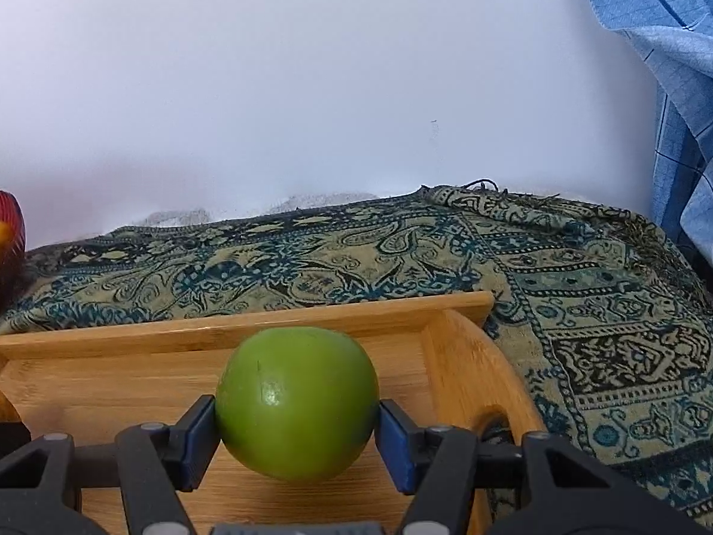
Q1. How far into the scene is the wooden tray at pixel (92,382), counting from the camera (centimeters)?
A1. about 25.3 cm

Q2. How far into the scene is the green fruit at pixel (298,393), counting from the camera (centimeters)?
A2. about 11.7 cm

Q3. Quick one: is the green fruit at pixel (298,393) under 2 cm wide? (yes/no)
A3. no

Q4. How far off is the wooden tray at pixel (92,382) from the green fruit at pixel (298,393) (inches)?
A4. about 7.4 in

